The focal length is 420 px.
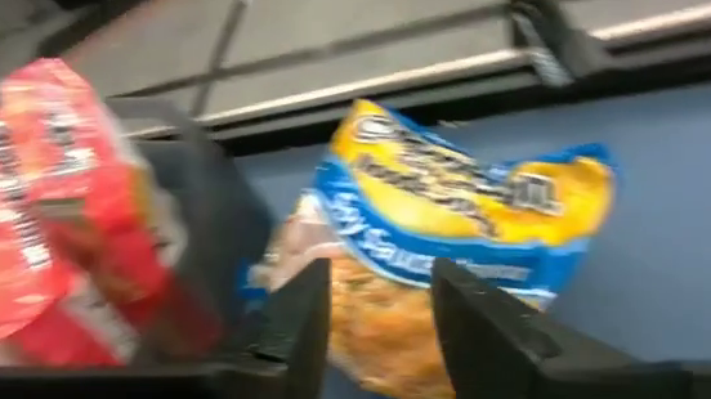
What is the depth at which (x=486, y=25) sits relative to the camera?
4.488 ft

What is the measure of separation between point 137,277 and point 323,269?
0.090m

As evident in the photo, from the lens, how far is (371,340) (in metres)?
0.149

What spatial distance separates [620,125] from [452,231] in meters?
0.094

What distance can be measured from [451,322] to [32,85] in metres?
0.209

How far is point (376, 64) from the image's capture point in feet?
4.868

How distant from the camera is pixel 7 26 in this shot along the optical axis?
3382mm

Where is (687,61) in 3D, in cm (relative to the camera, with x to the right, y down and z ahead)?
(13.0, -5.4, 16.5)

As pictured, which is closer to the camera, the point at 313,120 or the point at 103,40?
the point at 313,120

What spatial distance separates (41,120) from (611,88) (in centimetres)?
23.8

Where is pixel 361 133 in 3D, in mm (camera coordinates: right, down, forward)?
(3, -30, 191)

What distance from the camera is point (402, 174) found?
16.8 centimetres

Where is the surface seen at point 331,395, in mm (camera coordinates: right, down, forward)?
(-10, 83, 174)

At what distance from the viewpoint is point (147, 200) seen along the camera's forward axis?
15.2 centimetres

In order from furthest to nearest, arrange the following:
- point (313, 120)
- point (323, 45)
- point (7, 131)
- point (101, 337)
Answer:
point (323, 45) → point (313, 120) → point (7, 131) → point (101, 337)

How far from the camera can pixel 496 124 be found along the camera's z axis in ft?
0.661

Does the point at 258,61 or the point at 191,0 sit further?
the point at 191,0

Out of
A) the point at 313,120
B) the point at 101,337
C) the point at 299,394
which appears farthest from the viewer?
the point at 313,120

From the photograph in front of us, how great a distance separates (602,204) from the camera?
0.132 metres

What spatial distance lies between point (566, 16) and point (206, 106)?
5.894ft

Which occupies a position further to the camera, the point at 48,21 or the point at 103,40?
the point at 48,21

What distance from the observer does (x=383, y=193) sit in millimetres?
166

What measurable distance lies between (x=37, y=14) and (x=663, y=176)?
13.945 feet
